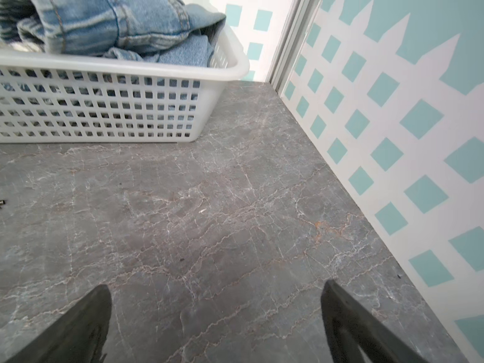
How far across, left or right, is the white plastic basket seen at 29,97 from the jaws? Left 16.1 cm
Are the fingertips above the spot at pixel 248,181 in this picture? No
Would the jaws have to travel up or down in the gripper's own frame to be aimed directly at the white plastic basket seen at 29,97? Up
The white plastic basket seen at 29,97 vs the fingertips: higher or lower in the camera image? Higher
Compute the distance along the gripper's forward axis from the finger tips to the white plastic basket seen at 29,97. 12.9 cm
